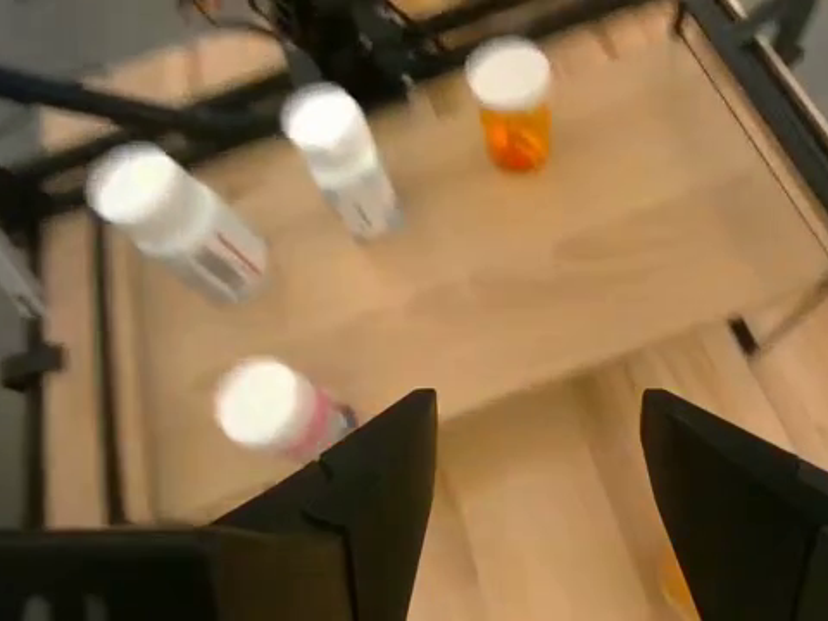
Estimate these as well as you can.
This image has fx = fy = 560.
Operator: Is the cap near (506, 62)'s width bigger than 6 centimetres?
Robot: Nope
